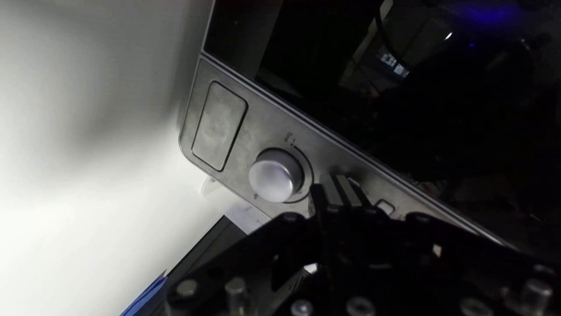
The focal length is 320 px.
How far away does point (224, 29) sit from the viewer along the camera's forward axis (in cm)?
17.9

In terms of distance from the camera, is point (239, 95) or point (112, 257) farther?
point (112, 257)

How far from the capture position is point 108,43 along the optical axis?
0.512ft

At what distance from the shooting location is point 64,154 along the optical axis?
174mm

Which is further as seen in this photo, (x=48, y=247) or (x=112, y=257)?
(x=112, y=257)

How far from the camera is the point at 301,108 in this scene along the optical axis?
18.0cm

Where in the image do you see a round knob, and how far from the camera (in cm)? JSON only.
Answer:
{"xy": [275, 175], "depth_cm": 18.6}

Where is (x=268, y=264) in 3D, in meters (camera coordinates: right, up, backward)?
(-0.004, -0.033, -0.101)

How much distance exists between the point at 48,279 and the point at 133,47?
0.183 m

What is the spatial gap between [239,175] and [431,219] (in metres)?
0.125

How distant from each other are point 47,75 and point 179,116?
123 millimetres

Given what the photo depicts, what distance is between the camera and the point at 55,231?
0.207 m

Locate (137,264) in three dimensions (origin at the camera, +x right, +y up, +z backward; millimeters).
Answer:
(-172, -126, -386)

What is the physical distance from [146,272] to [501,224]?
41.4 cm

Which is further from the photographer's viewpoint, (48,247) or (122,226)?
(122,226)

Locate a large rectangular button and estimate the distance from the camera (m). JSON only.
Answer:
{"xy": [219, 124], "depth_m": 0.204}

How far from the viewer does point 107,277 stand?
328 mm

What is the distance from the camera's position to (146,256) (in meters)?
0.394

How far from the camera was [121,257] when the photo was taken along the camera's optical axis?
329 mm
